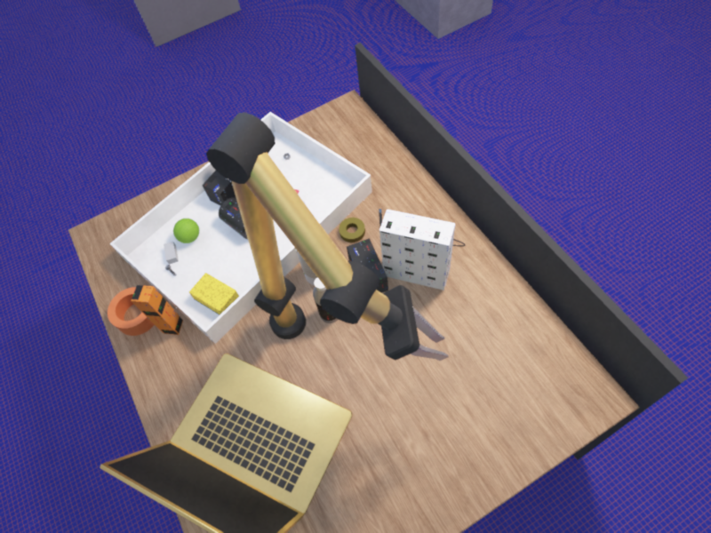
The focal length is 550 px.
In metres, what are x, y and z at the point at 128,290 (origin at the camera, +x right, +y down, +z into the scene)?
(-0.585, 0.063, 1.407)

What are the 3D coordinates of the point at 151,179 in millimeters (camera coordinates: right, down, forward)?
(-931, -395, 2490)

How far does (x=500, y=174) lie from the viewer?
2.325m

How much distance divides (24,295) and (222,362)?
1386 millimetres

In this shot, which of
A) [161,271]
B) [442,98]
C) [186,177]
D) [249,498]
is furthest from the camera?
[442,98]

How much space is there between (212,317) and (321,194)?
0.463m

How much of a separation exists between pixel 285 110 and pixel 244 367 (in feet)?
5.441

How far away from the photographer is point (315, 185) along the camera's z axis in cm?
158.3

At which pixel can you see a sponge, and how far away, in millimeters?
(213, 293), 1385 millimeters

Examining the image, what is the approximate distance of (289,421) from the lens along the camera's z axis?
4.053 ft

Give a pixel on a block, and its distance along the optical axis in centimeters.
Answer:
(171, 252), 148.3 centimeters

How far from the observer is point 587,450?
5.345 feet

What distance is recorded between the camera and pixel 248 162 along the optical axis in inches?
29.06

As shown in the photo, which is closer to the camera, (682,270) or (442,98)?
(682,270)

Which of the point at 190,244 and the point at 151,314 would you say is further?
the point at 190,244

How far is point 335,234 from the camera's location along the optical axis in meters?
1.495

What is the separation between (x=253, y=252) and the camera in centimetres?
100.8

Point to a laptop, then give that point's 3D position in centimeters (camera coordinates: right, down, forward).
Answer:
(241, 453), at (-25.3, 41.4, 120.8)

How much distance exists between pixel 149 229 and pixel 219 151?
89.6 cm

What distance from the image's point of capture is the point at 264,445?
47.74 inches
